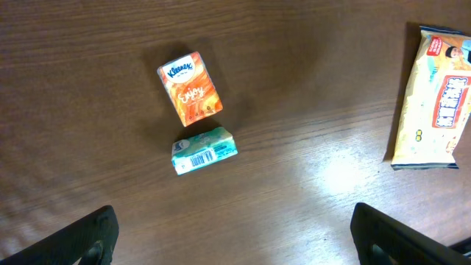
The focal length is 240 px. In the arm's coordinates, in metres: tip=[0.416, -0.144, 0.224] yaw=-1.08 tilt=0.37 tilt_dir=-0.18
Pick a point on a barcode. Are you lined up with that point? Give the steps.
Barcode: at (202, 158)
Spot straight below the gripper: (193, 129)
Error right in the picture ≈ 0.005 m
Error up in the picture ≈ -0.027 m
Picture right, in the arm's axes = (cos(yaw), sin(yaw)) = (cos(-1.08), sin(-1.08)) = (0.471, -0.882)
Picture up, in the arm's axes = (-sin(yaw), cos(yaw)) = (0.882, 0.471)
Move = error right × picture right + error up × picture up = 0.005 × (0.471, -0.882) + (-0.027) × (0.882, 0.471) = (-0.021, -0.017) m
Target = tip + move = (0.416, -0.144) + (-0.021, -0.017) = (0.395, -0.161) m
Length of the move = √((-0.021)² + (-0.017)²) = 0.027 m
Lined up (within 0.02 m)? 0.027 ≥ 0.02, so no
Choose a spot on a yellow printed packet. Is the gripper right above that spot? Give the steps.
Yellow printed packet: at (437, 102)
Spot straight below the gripper: (193, 129)
Error right in the picture ≈ 0.385 m
Error up in the picture ≈ 0.037 m
Picture right, in the arm's axes = (cos(yaw), sin(yaw)) = (cos(-1.08), sin(-1.08)) = (0.471, -0.882)
Picture up, in the arm's axes = (-sin(yaw), cos(yaw)) = (0.882, 0.471)
Move = error right × picture right + error up × picture up = 0.385 × (0.471, -0.882) + 0.037 × (0.882, 0.471) = (0.214, -0.322) m
Target = tip + move = (0.416, -0.144) + (0.214, -0.322) = (0.630, -0.466) m
Length of the move = √(0.214² + (-0.322)²) = 0.387 m
Lined up (within 0.02 m)? 0.387 ≥ 0.02, so no
